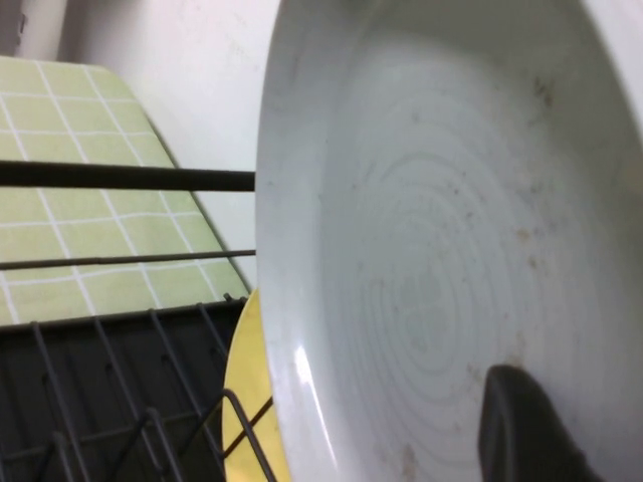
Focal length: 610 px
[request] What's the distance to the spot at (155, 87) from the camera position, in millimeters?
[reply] I'd say 545 mm.
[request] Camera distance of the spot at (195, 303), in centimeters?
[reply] I'd say 37.3 cm.
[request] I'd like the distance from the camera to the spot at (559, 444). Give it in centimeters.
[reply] 8.9 cm, roughly.
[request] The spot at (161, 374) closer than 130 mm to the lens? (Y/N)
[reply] N
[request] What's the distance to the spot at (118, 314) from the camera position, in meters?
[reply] It's 0.325 m away.
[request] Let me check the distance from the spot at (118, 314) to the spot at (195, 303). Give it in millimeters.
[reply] My estimate is 58 mm.
